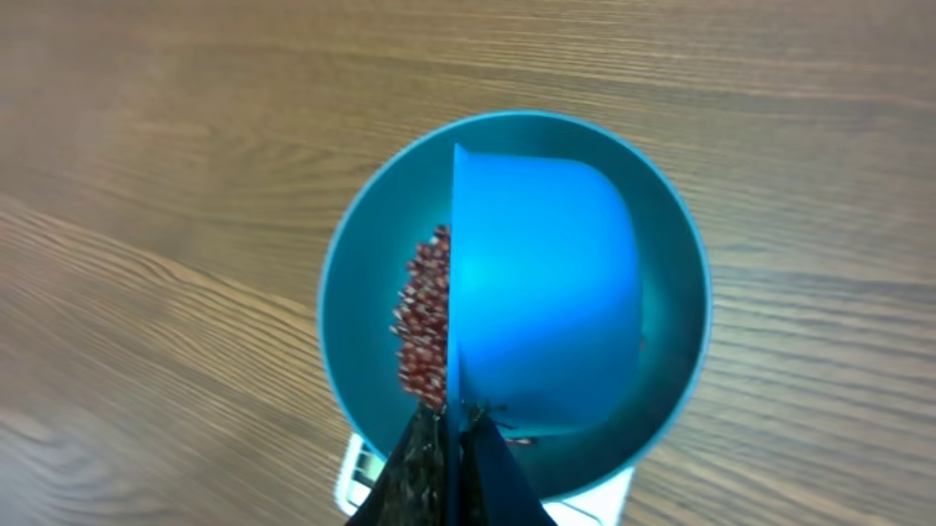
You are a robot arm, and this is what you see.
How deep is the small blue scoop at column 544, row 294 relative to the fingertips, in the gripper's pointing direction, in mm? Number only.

20

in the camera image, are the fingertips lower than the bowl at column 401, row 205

yes

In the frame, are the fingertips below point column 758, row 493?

no

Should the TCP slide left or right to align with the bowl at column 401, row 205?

left

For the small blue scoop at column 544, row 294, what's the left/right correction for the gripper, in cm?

1.8 right

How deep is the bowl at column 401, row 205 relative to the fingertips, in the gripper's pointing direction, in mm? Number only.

166

